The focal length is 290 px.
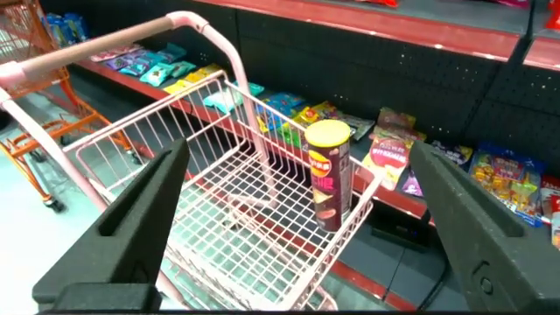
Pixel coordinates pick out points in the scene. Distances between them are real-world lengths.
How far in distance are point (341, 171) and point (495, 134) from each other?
617mm

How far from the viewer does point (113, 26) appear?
4.987 ft

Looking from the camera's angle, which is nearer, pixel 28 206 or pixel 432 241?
pixel 432 241

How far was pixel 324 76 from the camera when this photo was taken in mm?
983

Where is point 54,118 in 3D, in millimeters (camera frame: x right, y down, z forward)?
(-1545, -307, 1866)

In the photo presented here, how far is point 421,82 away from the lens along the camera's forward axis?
2.703 feet

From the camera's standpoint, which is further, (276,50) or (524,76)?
(276,50)

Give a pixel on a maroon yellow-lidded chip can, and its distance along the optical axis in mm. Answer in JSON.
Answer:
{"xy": [330, 175], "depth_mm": 453}

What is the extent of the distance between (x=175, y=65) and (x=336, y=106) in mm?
723

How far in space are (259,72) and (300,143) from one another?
16.95 inches

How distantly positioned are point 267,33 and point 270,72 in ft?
0.466

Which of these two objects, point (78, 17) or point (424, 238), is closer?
point (424, 238)

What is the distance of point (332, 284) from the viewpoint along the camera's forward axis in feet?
3.448

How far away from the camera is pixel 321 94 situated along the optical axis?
103.2cm

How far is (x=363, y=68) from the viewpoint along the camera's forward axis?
2.929 ft

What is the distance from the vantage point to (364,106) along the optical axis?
0.968 meters

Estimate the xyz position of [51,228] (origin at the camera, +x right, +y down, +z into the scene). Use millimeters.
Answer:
(-1069, 295, 1274)

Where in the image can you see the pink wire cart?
(104, 45)

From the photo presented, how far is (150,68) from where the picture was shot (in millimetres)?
1236
